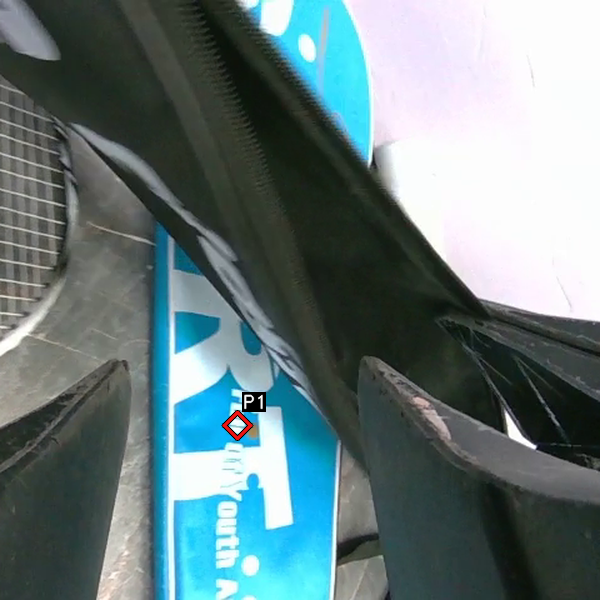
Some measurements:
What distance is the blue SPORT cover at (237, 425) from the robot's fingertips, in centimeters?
22.9 cm

